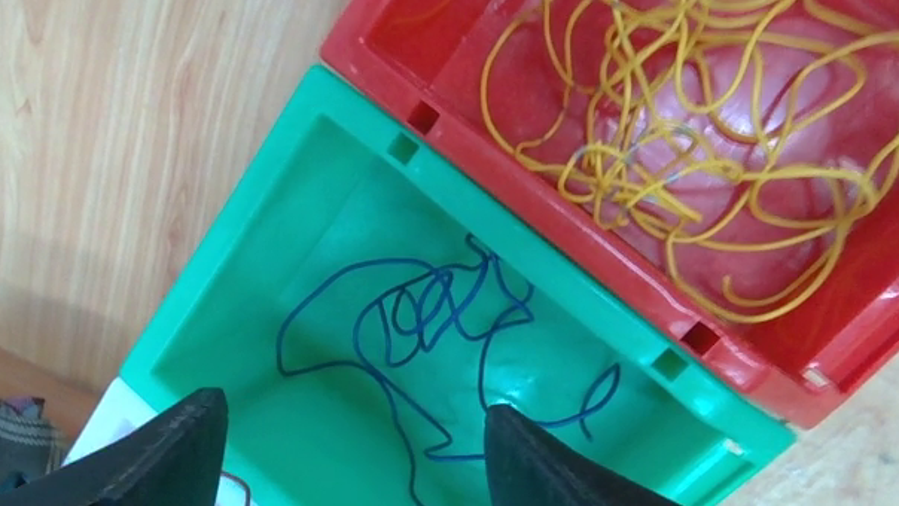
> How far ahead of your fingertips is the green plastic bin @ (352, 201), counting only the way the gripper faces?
approximately 4.8in
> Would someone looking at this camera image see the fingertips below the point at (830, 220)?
yes
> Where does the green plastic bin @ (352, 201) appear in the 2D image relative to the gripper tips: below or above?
above
